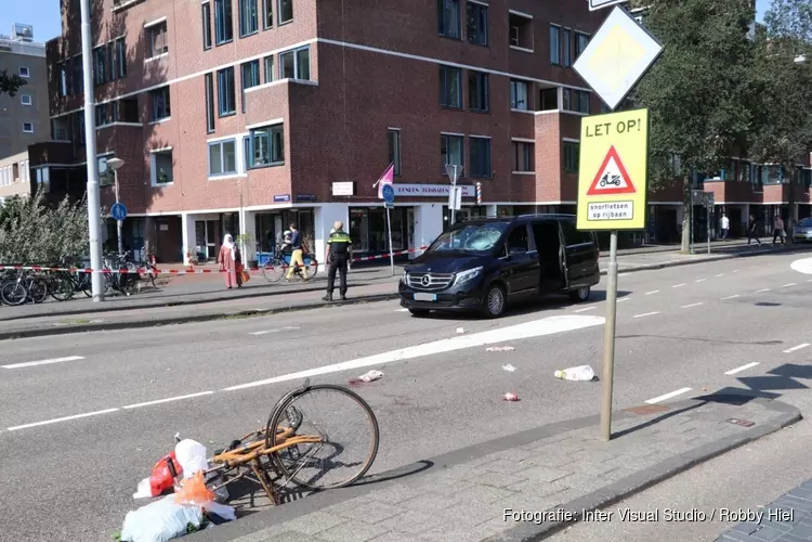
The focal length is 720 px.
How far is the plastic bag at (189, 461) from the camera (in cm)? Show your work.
Opposite edges: (188, 438), (188, 478)
Real span ~ 24.2 cm
Span in pixels = 478 - 438 = 40 px
Depth = focal length * real span / span in pixels = 720 * 24.2 / 40 = 435.6 cm
